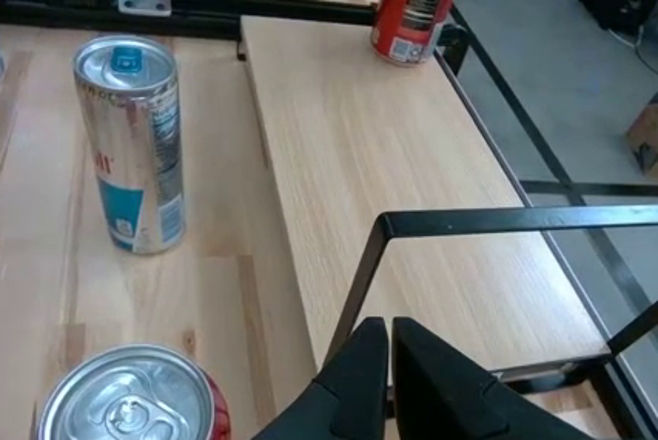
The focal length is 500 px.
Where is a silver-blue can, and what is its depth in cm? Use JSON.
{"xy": [133, 144], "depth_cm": 27.6}
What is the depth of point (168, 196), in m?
0.321
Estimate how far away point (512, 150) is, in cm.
202.1
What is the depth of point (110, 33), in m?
0.508
